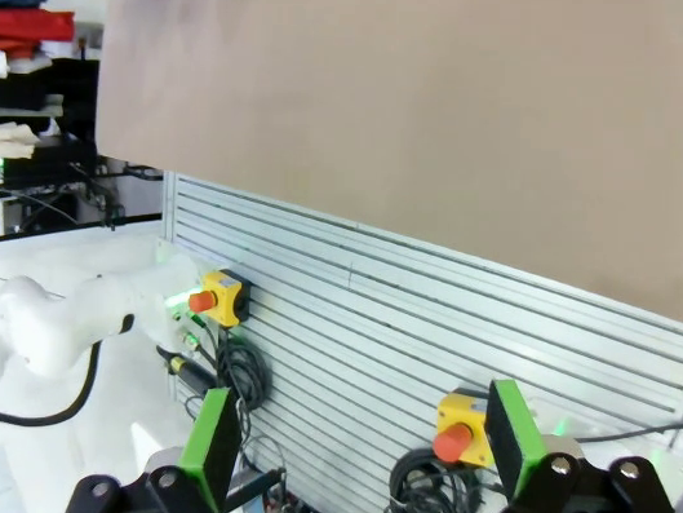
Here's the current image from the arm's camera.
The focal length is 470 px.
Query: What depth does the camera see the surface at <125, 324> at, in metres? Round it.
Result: 0.81 m.
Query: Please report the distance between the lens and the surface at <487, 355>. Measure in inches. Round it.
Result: 22 in.
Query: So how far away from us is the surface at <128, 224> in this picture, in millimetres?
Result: 1163 mm.
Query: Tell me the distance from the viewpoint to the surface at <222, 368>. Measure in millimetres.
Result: 886 mm.
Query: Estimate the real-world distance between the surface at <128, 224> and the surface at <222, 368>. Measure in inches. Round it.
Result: 21 in.
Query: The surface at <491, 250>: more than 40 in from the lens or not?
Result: No.
